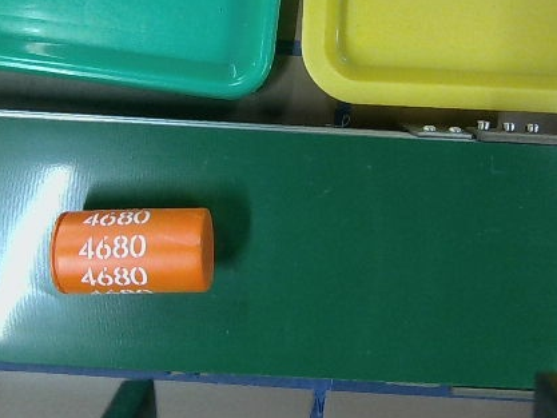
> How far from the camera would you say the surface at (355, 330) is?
37.5 cm
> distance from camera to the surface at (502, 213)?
35.5 cm
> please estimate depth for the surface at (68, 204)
36.4 cm
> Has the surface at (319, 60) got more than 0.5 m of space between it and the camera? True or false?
false
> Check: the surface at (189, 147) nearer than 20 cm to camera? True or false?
false
